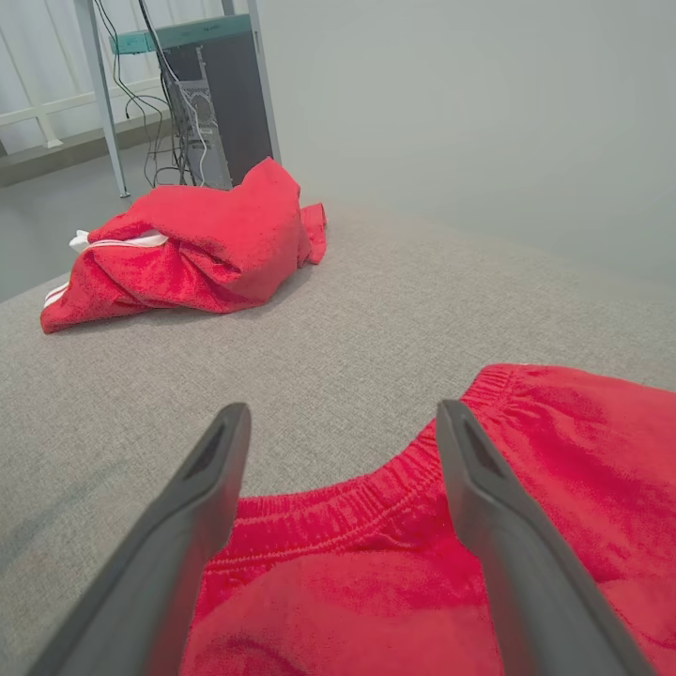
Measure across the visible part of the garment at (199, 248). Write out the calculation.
Actual span ≈ 22.3 cm
Opposite edges: (68, 282), (324, 216)
Span in the image = √((324 − 68)² + (282 − 216)²) = 264 px
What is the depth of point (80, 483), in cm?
24.0
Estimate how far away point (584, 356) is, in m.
0.264
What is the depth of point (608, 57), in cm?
50.0
